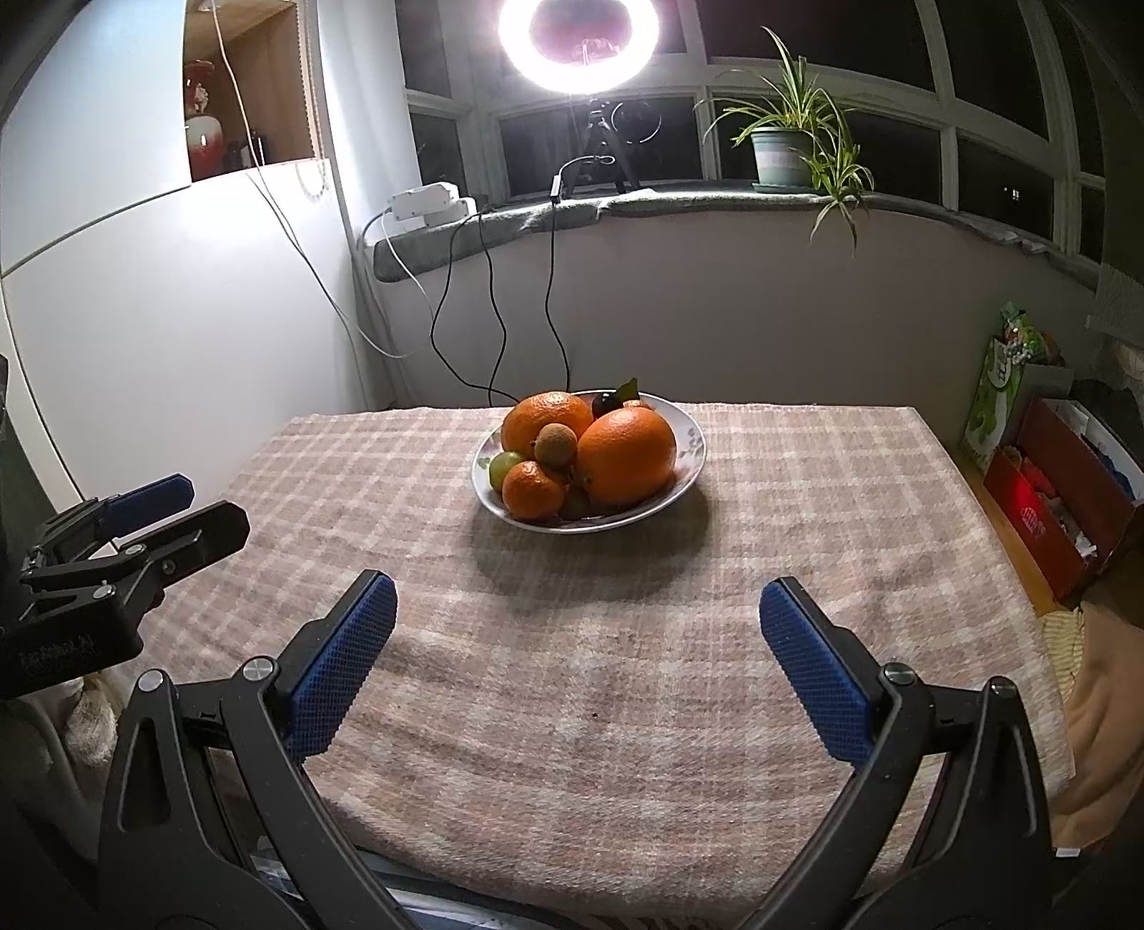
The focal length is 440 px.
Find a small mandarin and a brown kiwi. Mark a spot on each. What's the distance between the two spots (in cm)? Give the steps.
Small mandarin: pixel (533, 490), depth ~ 26.9 cm
Brown kiwi: pixel (557, 443), depth ~ 28.6 cm
Difference across the image ~ 3.2 cm
Depth difference = 28.6 - 26.9 = 1.7 cm
Straight-line distance = sqrt(difference across the image**2 + depth difference**2) = sqrt(3.2**2 + 1.7**2) = 3.6 cm
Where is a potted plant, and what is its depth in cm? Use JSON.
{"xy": [782, 154], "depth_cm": 51.4}
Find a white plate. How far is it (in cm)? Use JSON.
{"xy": [686, 457], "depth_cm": 32.0}
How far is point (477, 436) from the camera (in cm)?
43.7
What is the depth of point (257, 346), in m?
0.508
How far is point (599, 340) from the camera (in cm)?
70.7
